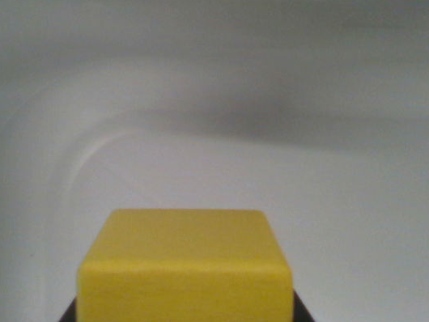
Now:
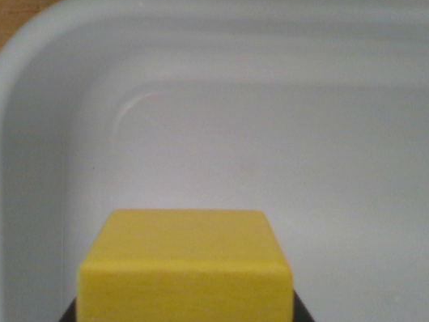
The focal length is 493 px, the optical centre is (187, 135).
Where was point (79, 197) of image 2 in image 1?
[6, 305]
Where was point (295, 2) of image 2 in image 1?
out of view
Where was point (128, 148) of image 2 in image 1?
[88, 224]
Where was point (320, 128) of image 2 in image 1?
[418, 194]
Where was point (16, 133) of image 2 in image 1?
out of view
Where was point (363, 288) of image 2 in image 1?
out of view
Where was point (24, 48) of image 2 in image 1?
out of view
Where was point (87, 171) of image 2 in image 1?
[20, 262]
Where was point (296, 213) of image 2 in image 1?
out of view
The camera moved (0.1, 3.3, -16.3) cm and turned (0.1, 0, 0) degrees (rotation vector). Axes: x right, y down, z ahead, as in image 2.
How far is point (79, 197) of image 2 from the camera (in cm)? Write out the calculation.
Same point in image 1: (6, 305)
Lens distortion: small
Corrected for the turn = (6, 305) rotated by (-0.1, 0, 0) degrees = (6, 306)
Shift in y = 306 - 197 = 109 px
Pixels from centre = 306 - 135 = 171 px
Depth = (focal length × move down - pixels from centre × move ahead) / shift = (493 × 3.3 - 171 × (-16.3)) / 109 = (1626.9 - (-2787.3)) / 109 = 4414.2 / 109 = 40.5 cm
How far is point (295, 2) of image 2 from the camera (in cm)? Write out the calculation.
Same point in image 1: out of view, so can't triangulate
Estimated depth ≈ 25.9 cm
